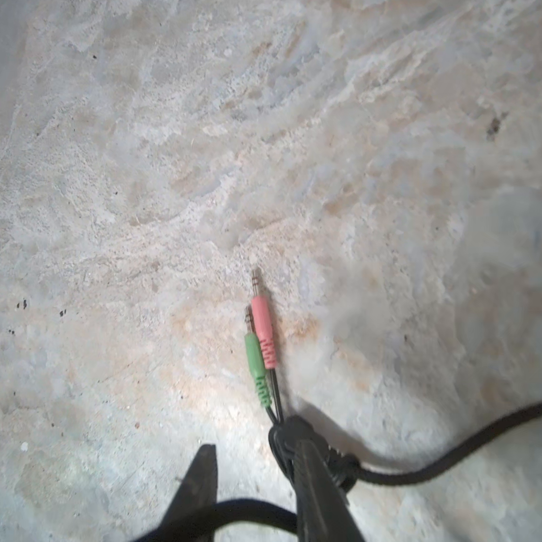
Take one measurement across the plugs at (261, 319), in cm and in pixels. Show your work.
Actual size ≈ 5.0 cm
Opposite edges: (253, 270), (270, 369)
Apparent size = √((270 − 253)² + (369 − 270)²) = 100 px
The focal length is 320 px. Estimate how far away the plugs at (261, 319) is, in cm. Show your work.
Distance = focal length × actual size ÷ apparent size = 320 × 5.0 ÷ 100 = 16.0 cm
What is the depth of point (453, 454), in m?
0.131
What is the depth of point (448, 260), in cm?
13.7
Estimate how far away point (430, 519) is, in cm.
13.3
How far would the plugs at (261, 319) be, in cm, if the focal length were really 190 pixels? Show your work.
Distance = focal length × actual size ÷ apparent size = 190 × 5.0 ÷ 100 = 9.5 cm
